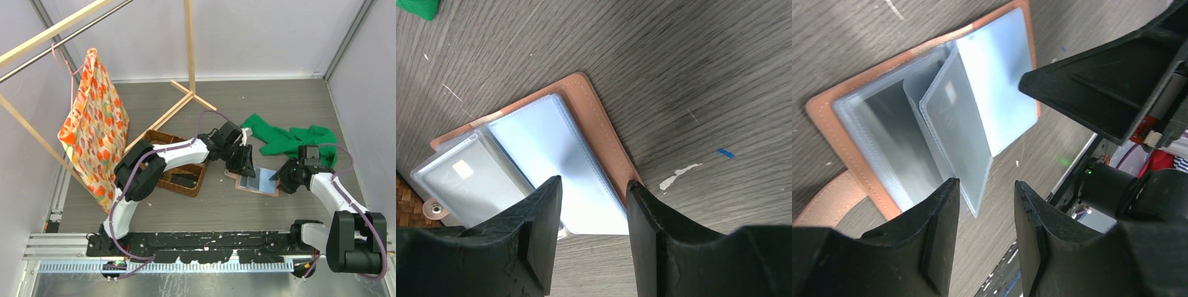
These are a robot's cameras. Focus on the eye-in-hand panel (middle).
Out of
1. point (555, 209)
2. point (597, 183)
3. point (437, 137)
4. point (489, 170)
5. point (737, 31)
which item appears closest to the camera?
point (737, 31)

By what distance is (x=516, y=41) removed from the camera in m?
0.131

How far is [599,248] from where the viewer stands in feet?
0.675

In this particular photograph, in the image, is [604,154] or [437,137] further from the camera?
[437,137]

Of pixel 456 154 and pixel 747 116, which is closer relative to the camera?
pixel 747 116

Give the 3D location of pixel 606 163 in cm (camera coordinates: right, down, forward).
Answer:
(0.7, 0.8, 14.6)

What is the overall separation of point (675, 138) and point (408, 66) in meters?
0.177

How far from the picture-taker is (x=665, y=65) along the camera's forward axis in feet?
0.352

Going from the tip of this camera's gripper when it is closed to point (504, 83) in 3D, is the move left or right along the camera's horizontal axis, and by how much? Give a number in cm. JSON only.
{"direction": "left", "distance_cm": 4.9}

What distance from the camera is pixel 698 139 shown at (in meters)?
0.119

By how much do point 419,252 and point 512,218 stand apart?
5.3cm

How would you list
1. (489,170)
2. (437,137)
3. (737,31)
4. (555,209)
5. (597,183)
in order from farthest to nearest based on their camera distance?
(437,137)
(489,170)
(597,183)
(555,209)
(737,31)

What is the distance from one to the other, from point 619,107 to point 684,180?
0.163 feet

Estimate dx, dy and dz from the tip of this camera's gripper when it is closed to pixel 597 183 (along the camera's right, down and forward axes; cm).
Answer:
(0.3, 0.0, 0.6)

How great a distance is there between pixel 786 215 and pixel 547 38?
137mm

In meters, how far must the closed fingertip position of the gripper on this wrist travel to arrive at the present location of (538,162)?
0.039

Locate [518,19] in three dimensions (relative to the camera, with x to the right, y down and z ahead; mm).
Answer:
(-35, -59, 124)

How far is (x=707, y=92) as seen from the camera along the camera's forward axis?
106 mm

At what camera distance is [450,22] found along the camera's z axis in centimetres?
14.2

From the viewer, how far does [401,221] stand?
0.939ft

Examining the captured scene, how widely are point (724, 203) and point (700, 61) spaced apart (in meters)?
0.073

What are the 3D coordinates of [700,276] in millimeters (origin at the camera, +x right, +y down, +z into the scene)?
(20, 25, 50)

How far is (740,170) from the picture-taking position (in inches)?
4.67

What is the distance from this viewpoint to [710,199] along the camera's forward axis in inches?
5.31

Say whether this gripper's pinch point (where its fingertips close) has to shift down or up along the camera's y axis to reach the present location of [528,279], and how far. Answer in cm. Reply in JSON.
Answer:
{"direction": "down", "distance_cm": 1.9}

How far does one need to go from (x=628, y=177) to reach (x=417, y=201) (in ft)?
0.879

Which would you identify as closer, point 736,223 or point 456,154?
point 736,223
